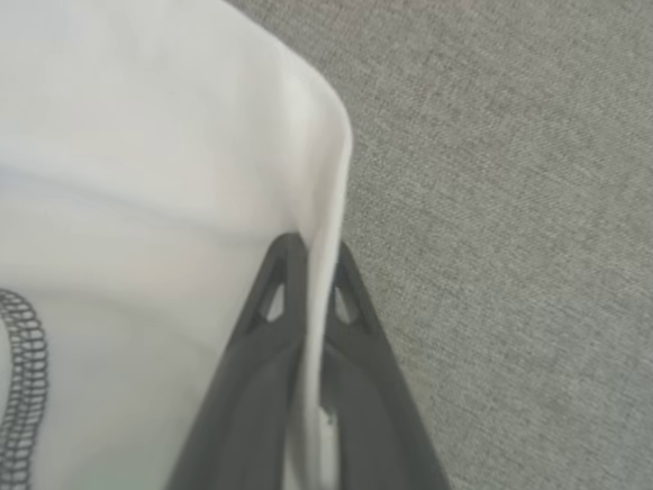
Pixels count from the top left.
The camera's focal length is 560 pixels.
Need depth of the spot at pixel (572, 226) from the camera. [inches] 6.0 in
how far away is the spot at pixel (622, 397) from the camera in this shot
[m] 0.154 m
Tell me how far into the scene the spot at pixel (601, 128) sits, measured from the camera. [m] 0.157 m
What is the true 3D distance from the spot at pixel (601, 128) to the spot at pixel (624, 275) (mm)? 41 mm
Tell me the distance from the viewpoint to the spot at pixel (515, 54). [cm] 15.2 cm
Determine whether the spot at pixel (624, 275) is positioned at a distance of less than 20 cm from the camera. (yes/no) yes
